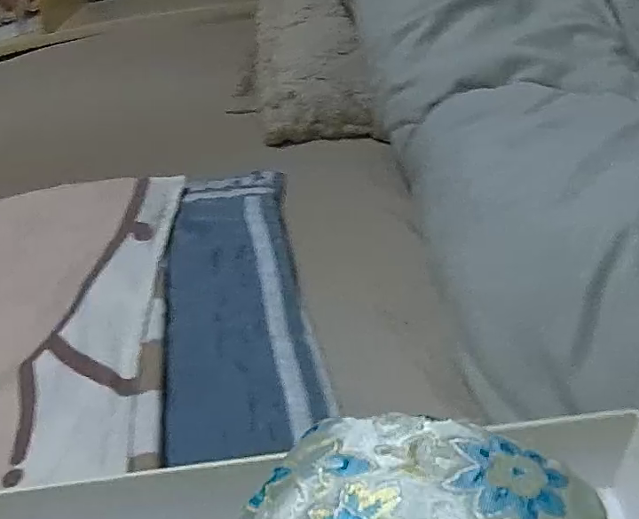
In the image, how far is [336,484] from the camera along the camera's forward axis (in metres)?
0.12

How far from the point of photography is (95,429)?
326 mm

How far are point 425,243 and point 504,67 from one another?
152 mm

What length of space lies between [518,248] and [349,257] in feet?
0.54

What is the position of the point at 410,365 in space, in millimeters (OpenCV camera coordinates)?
(55, 64, 392)

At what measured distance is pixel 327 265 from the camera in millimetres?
485

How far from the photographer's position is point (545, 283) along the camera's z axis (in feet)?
1.09

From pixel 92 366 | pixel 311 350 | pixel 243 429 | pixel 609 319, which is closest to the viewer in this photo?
pixel 609 319

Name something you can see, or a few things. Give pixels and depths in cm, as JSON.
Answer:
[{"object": "folded blue towel", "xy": [232, 341], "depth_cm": 38.6}]

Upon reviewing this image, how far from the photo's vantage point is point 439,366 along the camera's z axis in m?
0.39

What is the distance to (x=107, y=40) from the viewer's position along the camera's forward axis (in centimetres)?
95.1

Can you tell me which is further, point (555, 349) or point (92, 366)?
point (92, 366)

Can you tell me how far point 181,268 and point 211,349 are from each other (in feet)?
0.28

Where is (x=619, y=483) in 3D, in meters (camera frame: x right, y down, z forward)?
(0.137, 0.099, 0.265)

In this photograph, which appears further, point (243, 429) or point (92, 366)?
point (92, 366)

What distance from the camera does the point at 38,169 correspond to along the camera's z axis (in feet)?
2.12

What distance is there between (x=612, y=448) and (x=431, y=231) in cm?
21.9

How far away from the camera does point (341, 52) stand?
2.188 feet
